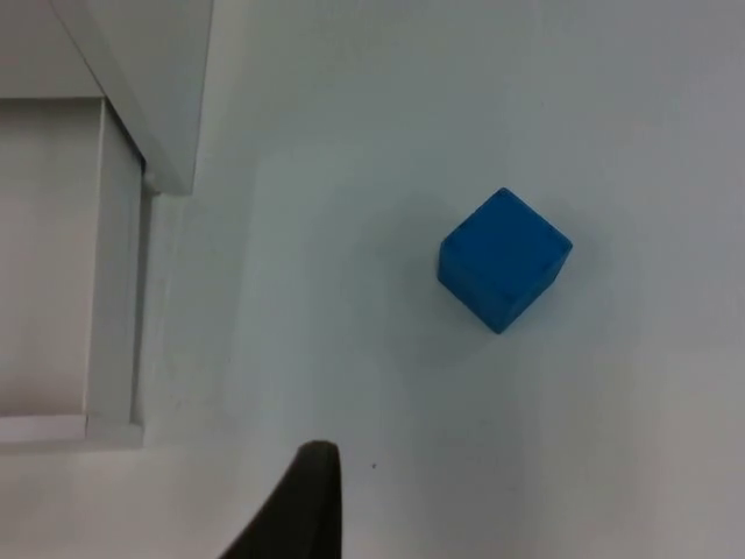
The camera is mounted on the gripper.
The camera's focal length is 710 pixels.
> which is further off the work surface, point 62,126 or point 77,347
Point 62,126 is higher.
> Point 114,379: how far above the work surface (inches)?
It's 1.0 inches up.
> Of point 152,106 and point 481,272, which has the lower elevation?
Point 481,272 is lower.
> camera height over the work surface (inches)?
The camera is at 14.8 inches.
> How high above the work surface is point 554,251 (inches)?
It's 2.0 inches up.
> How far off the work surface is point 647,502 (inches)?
It's 0.0 inches up.
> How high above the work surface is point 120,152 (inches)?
It's 2.2 inches up.
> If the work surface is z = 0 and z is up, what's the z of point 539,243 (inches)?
Its height is 2.0 inches.
